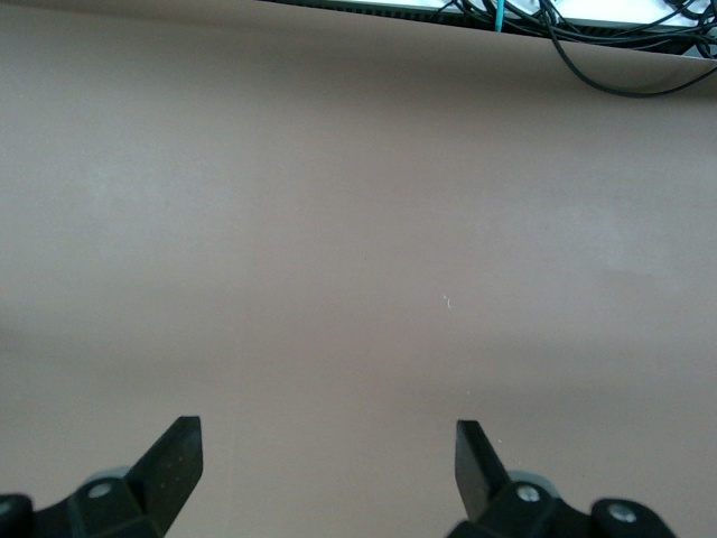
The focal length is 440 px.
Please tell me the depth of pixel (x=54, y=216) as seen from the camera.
The depth is 21.4 inches.
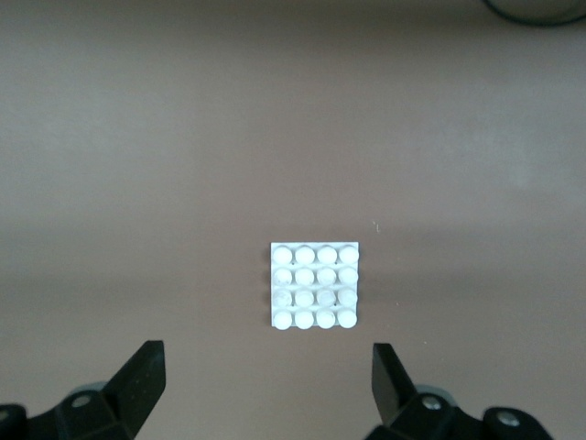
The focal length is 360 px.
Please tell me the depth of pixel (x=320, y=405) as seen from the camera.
The depth is 21.6 inches.
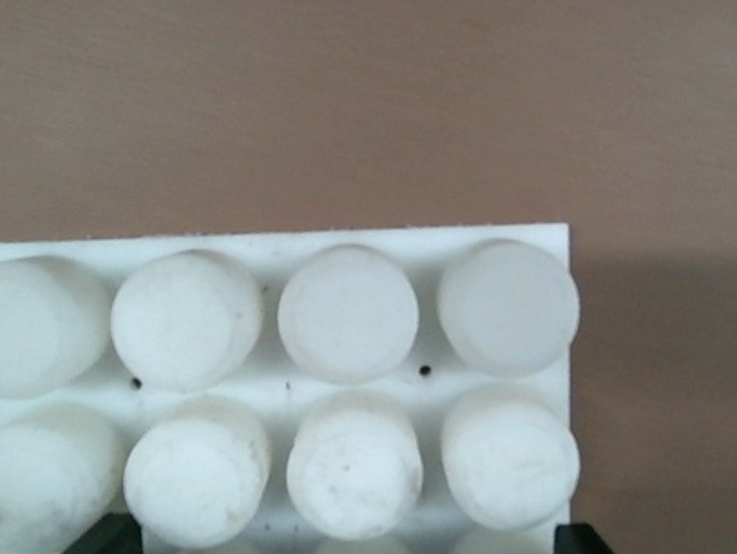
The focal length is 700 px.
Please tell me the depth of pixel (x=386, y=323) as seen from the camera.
The depth is 5.3 inches.
